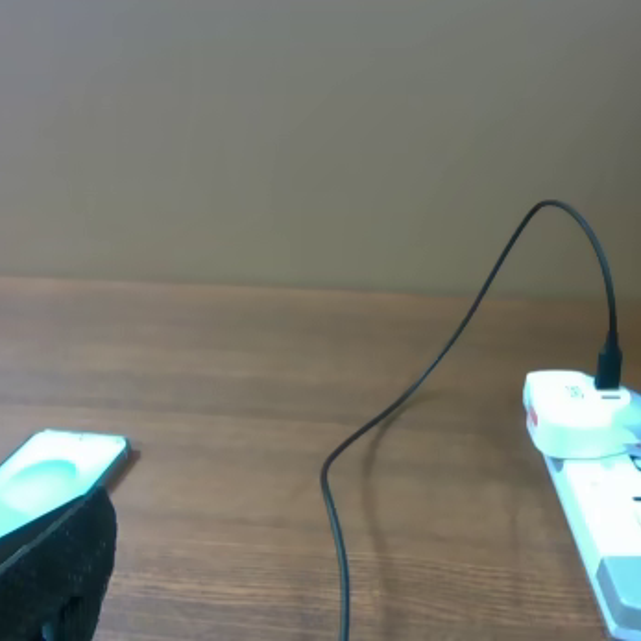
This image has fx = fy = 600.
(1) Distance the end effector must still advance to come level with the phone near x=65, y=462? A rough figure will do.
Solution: 22 centimeters
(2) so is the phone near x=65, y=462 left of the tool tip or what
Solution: Yes
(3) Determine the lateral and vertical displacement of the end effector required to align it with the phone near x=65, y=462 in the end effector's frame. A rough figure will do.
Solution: Left: 21 centimeters; down: 17 centimeters
